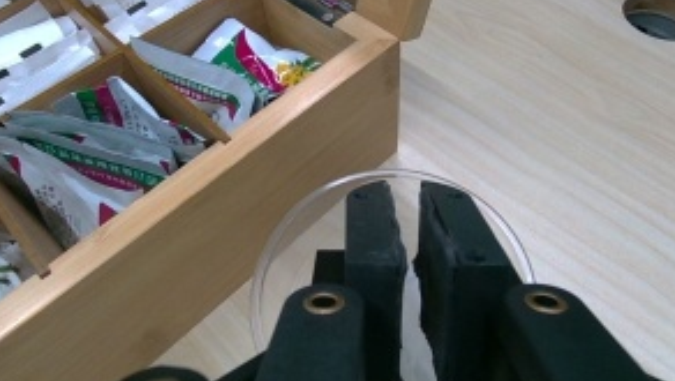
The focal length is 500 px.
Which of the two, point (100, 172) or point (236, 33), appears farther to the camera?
point (236, 33)

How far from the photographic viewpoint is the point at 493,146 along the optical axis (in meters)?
0.259

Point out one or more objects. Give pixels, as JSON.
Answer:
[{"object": "thin white tea bag", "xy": [417, 356]}]

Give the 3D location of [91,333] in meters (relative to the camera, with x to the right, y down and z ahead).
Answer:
(-0.083, 0.048, 0.173)

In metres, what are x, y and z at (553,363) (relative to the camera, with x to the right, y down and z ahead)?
(0.025, 0.020, 0.057)

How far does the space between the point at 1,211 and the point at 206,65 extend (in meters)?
0.086

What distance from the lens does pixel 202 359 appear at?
0.695 feet

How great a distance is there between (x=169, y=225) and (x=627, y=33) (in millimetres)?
287

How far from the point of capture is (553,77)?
0.283 meters

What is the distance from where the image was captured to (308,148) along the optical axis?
0.661 ft

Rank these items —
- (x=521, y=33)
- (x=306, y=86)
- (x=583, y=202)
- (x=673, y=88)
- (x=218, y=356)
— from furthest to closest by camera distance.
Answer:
(x=521, y=33) > (x=673, y=88) > (x=583, y=202) > (x=218, y=356) > (x=306, y=86)

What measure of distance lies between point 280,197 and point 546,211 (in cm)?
12.7

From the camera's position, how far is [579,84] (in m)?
0.279

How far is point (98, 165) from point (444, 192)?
131 millimetres

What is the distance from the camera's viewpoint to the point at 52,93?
0.197 metres

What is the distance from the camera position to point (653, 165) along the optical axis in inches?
9.67

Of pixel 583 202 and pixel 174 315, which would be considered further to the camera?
pixel 583 202

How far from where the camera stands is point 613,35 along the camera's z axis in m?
0.298
